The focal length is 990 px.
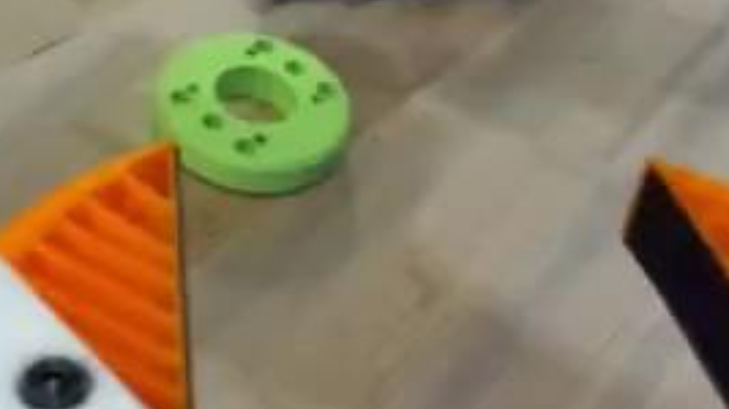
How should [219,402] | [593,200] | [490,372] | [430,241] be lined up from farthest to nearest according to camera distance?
[593,200]
[430,241]
[490,372]
[219,402]

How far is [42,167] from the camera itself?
40.8cm

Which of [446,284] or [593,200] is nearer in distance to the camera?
[446,284]

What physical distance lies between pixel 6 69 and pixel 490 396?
254 millimetres

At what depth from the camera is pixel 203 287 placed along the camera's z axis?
15.44 inches

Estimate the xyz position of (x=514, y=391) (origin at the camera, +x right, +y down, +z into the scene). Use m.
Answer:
(0.055, 0.071, 0.402)

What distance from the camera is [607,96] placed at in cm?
54.1

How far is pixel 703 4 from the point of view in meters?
0.62

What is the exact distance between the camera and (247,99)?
1.516 ft

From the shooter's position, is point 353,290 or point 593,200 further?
point 593,200

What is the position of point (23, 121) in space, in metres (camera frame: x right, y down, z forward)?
(-0.151, -0.037, 0.422)

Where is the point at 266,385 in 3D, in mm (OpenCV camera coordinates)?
(-37, 67, 372)

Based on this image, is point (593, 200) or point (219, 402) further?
point (593, 200)

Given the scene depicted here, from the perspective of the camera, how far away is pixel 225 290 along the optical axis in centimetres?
39.4

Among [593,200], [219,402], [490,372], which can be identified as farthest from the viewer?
[593,200]

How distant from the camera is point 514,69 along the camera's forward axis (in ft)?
1.76

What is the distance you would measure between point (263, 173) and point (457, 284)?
0.303 ft

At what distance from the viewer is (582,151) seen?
0.51m

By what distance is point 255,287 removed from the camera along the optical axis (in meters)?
0.40

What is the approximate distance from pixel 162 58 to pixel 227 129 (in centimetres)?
7.5

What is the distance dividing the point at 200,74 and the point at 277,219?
7.6cm

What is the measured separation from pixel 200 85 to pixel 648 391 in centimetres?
22.0

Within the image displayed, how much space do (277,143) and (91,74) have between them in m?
0.10
